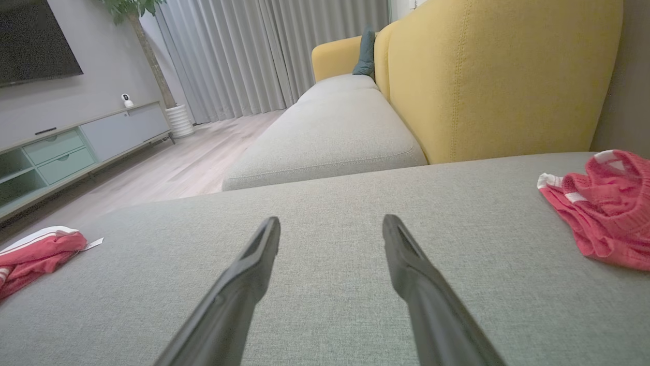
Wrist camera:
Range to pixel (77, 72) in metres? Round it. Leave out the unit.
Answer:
2.3
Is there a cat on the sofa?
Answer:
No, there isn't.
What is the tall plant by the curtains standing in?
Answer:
The plant is standing in a white pot.
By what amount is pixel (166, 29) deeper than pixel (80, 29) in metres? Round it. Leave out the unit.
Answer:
1.1
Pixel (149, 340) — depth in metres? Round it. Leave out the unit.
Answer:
0.2
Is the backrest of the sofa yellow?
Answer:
Yes, it is yellow.
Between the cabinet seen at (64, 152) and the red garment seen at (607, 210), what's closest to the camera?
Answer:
red garment
